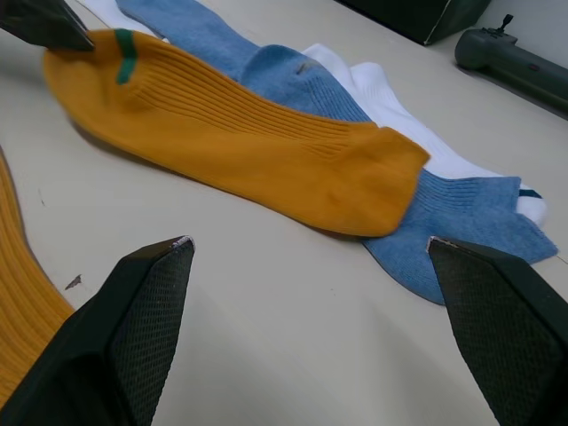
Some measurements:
If I'm looking through this camera, how far away is point (x=196, y=197)? Roughly is fine. -> 0.17 meters
Now determine: point (x=404, y=104) or point (x=546, y=87), which is farther from the camera? -> point (x=546, y=87)
Tell me which of point (x=540, y=309) and point (x=413, y=256) is more distant from the lens. -> point (x=413, y=256)
How far from the camera would you say point (x=172, y=252) is? Roughly is fine. -> 0.09 meters
Give me the range from the camera to point (x=227, y=19). Roughly is fine. -> 0.33 meters
